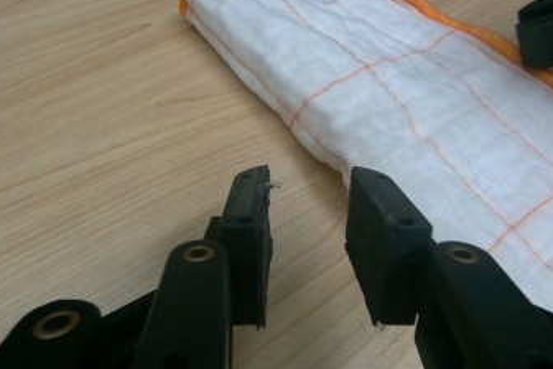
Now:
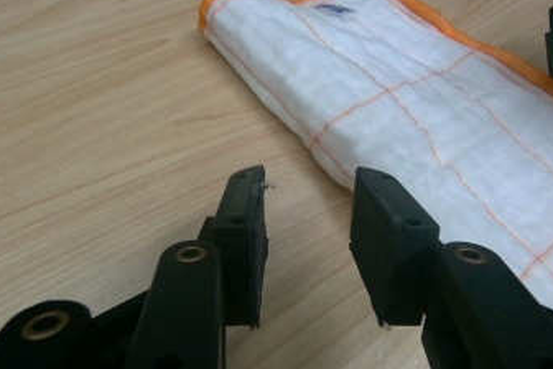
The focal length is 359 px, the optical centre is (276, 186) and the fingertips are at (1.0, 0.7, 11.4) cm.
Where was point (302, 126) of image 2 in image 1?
[282, 104]
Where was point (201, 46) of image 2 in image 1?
[183, 30]
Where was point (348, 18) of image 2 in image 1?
[329, 0]
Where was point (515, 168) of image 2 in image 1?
[493, 142]
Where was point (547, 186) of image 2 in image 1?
[523, 159]
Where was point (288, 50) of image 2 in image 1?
[268, 28]
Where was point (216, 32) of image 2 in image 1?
[197, 13]
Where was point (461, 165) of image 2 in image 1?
[439, 139]
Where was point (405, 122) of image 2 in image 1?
[384, 97]
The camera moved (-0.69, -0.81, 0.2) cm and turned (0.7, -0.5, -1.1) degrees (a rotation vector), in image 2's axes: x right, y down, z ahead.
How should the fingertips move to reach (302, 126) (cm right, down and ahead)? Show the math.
Same point in image 1: (282, 104)
Lens distortion: small
With the camera's turn undone = (282, 104) rotated by (-0.7, 0.5, 1.1) degrees = (287, 109)
Shift in y = 109 - 126 = -17 px
Pixels from centre = 109 - 186 = -77 px
Depth = (focal length · move down - pixels from centre · move ahead) / shift = (359 · (-0.81) - (-77) · 0.2) / (-17) = (-290.79 - (-15.4)) / (-17) = -275.39 / (-17) = 16.2 cm
Right of the camera = (x - centre x) · depth / focal length = (302 - 276) · 16.2 / 359 = 1.2 cm
Down from the camera = (y - centre y) · depth / focal length = (126 - 186) · 16.2 / 359 = -2.7 cm
From the fingertips = (right, down, depth) - fingertips = (1.2, -2.7, 16.2) - (1.0, 0.7, 11.4) = (0.2, -3.4, 4.8) cm
Between the fingers? no
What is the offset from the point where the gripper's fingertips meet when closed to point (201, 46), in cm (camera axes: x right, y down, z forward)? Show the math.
Same point in image 1: (183, 30)
Lens distortion: small, but the shift is too small to rely on once the turn is undone
Depth ≈ 20.0 cm
Right of the camera = (x - centre x) · depth / focal length = (201 - 276) · 20.0 / 359 = -4.2 cm
Down from the camera = (y - centre y) · depth / focal length = (46 - 186) · 20.0 / 359 = -7.8 cm
From the fingertips = (right, down, depth) - fingertips = (-4.2, -7.8, 20.0) - (1.0, 0.7, 11.4) = (-5.2, -8.5, 8.6) cm
Between the fingers? no
